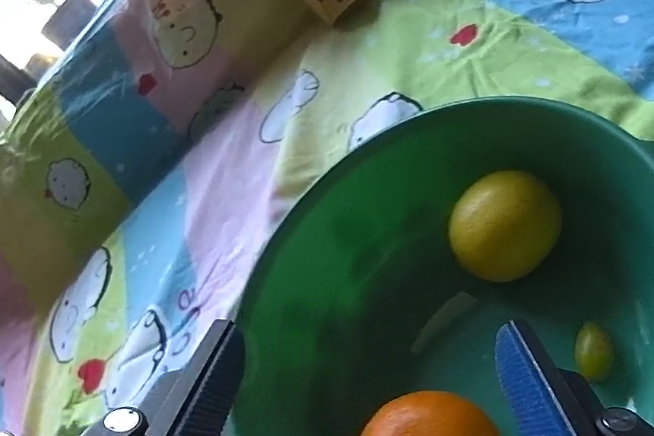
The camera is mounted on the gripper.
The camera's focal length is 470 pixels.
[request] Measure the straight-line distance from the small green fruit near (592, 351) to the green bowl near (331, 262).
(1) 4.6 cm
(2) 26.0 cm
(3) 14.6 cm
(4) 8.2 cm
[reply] (3) 14.6 cm
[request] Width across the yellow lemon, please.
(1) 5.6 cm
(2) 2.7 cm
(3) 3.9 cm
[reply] (1) 5.6 cm
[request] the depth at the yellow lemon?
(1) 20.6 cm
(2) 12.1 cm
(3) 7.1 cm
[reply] (1) 20.6 cm
